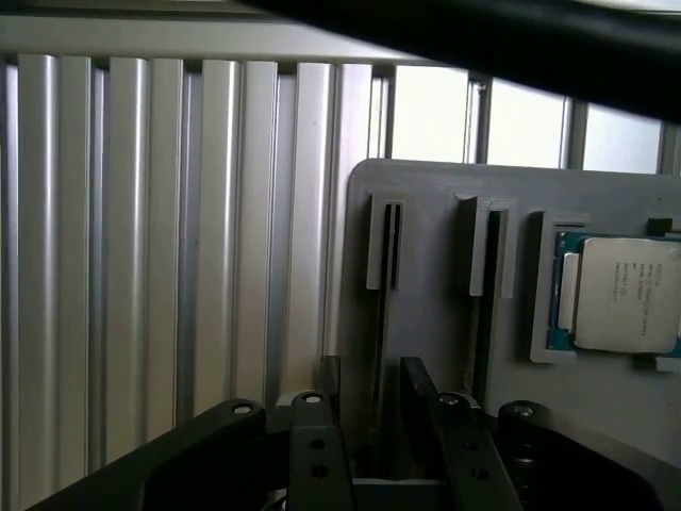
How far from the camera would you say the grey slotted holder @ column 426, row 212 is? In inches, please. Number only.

6.7

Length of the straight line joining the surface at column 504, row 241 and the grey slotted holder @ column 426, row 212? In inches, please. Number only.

1.4

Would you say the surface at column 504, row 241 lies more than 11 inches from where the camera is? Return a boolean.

false

